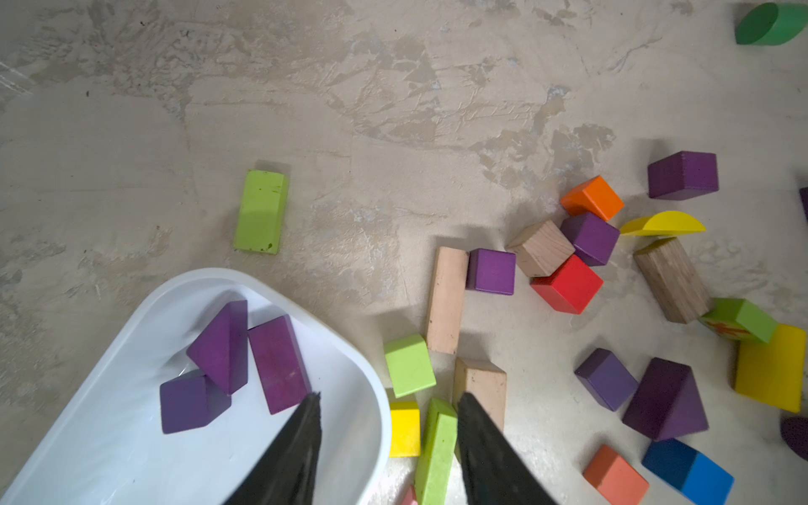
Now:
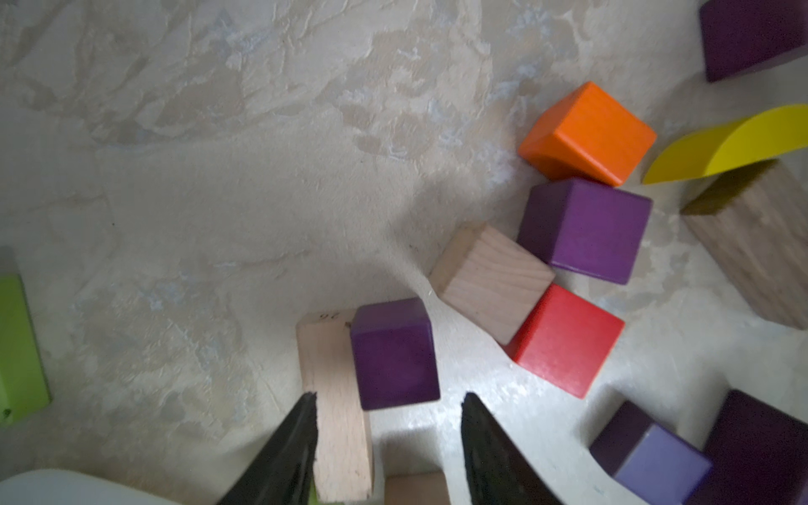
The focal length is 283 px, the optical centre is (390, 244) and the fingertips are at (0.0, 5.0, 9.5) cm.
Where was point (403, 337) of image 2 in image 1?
[502, 257]
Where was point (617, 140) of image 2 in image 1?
[608, 202]
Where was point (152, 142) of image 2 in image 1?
[384, 140]
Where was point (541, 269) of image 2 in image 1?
[570, 245]
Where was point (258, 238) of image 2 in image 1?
[422, 202]
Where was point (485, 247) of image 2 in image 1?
[547, 228]
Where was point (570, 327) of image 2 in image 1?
[579, 275]
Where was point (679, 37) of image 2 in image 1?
[638, 175]
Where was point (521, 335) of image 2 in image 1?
[556, 272]
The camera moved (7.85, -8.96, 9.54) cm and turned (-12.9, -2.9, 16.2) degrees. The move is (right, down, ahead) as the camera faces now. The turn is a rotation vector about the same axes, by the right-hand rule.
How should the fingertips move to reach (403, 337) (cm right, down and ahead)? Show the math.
Same point in image 1: (502, 257)
Lens distortion: small
Without the rotation = (502, 257) rotated by (12.9, 2.9, -16.2) degrees = (512, 157)
Shift in y = 157 - 337 = -180 px
Pixels from centre = 157 - 244 = -87 px
Depth = (focal length · move down - pixels from centre · move ahead) / shift = (283 · (-8.96) - (-87) · 9.54) / (-180) = (-2535.68 - (-829.98)) / (-180) = -1705.7 / (-180) = 9.5 cm
Right of the camera ≈ 0.4 cm
Down from the camera ≈ 2.9 cm
Offset = (right, down, depth) - fingertips = (0.4, 2.9, 9.5) - (0.0, 5.0, 9.5) = (0.4, -2.1, 0.0) cm
Between the fingers? no
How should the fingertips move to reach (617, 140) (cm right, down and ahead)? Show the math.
Same point in image 1: (608, 202)
Lens distortion: small
Without the rotation = (608, 202) rotated by (12.9, 2.9, -16.2) degrees = (620, 59)
Shift in y = 59 - 140 = -81 px
Pixels from centre = 59 - 244 = -185 px
Depth = (focal length · move down - pixels from centre · move ahead) / shift = (283 · (-8.96) - (-185) · 9.54) / (-81) = (-2535.68 - (-1764.9)) / (-81) = -770.78 / (-81) = 9.5 cm
Right of the camera ≈ 7.7 cm
Down from the camera ≈ -3.3 cm
Offset = (right, down, depth) - fingertips = (7.7, -3.3, 9.5) - (0.0, 5.0, 9.5) = (7.7, -8.3, 0.0) cm
Between the fingers? no
